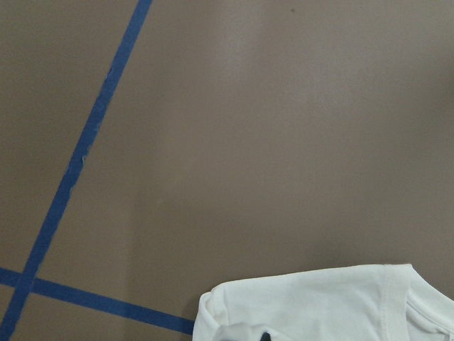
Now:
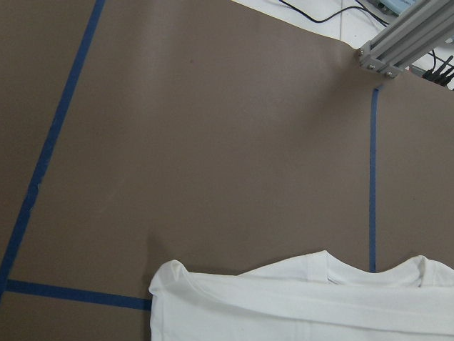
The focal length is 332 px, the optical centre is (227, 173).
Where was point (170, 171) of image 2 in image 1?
[250, 157]
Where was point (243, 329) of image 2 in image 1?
out of view
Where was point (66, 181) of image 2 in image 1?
[118, 156]
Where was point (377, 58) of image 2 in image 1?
out of view
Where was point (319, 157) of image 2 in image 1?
[439, 160]
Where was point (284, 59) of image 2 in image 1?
[410, 22]
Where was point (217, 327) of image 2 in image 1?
out of view
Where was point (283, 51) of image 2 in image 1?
[410, 11]
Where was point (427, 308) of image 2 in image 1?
out of view
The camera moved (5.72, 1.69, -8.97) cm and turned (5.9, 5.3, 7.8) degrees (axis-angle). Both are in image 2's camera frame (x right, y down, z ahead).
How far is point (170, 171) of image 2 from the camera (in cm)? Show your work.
Same point in image 1: (250, 157)
Lens distortion: small
Corrected for the turn = (250, 157) rotated by (-5.9, -5.3, -7.8) degrees = (219, 190)
Parallax in x = 219 - 170 = 49 px
Pixels from centre = 219 - 227 = -8 px
Depth = (focal length · move right - pixels from centre · move ahead) / parallax = (332 · 5.72 - (-8) · (-8.97)) / 49 = (1899.04 - 71.76) / 49 = 1827.28 / 49 = 37.3 cm
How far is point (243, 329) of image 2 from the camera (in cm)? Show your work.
Same point in image 1: out of view, so can't triangulate
Depth by eye ≈ 34.5 cm
